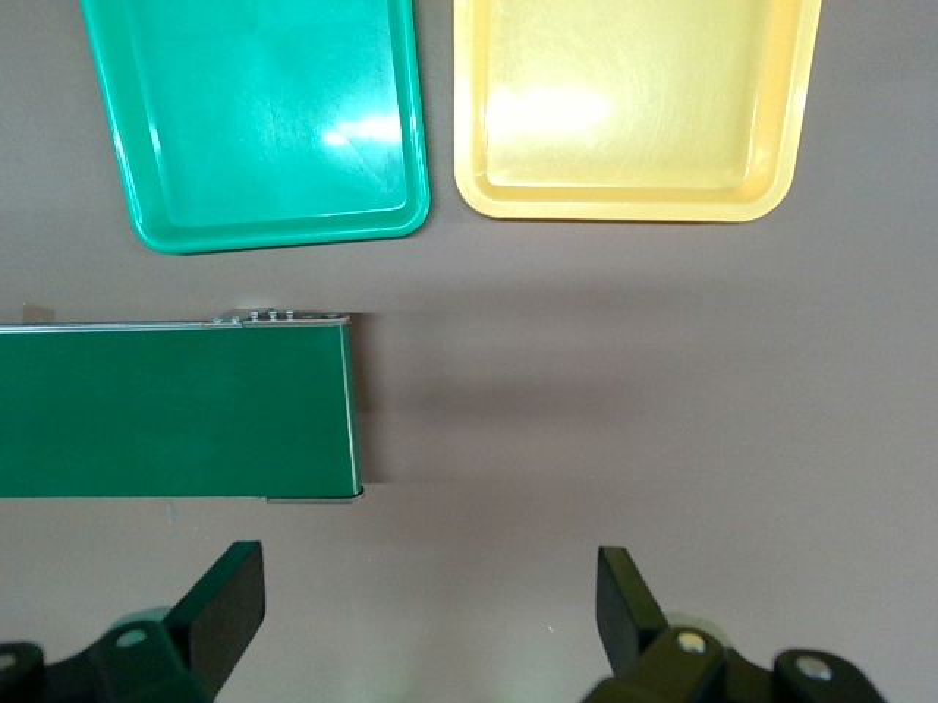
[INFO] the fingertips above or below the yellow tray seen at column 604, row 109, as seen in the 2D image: below
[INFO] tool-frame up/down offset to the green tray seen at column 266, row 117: up 219 millimetres
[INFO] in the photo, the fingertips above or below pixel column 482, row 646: above
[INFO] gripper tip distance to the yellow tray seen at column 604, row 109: 405 millimetres
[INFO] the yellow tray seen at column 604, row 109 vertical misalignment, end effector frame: up 222 millimetres
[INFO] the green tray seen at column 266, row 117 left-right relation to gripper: left
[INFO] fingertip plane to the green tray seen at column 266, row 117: 333 millimetres
